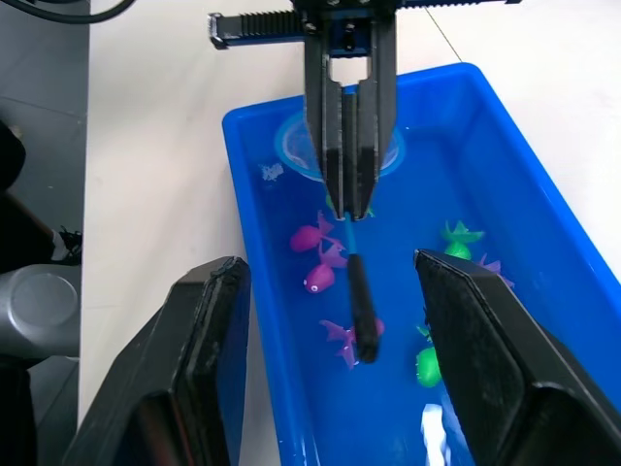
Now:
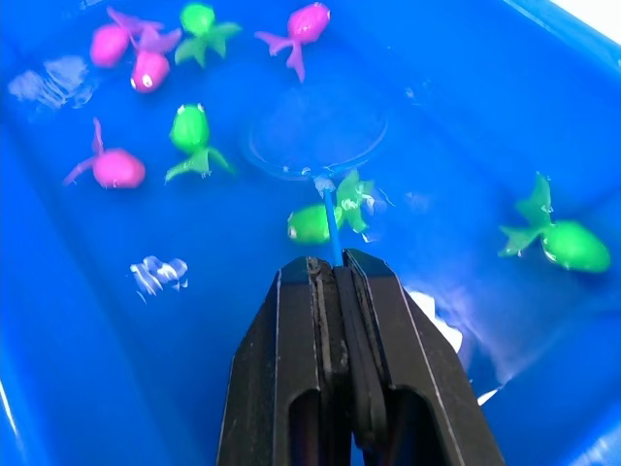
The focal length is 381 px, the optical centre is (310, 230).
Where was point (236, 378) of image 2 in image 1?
on the gripper
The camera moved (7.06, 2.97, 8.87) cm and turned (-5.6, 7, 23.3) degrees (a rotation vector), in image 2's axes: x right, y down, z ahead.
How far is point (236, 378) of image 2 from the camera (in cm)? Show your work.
In image 1: it moves with the camera, so can't triangulate
Depth: about 6.0 cm
